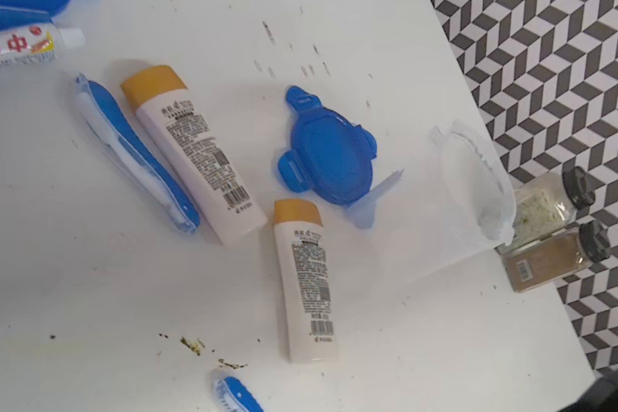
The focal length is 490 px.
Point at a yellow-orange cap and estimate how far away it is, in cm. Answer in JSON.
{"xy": [155, 80], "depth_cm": 33.3}
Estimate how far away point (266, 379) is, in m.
0.35
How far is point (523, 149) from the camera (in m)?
0.70
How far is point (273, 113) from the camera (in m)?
0.43
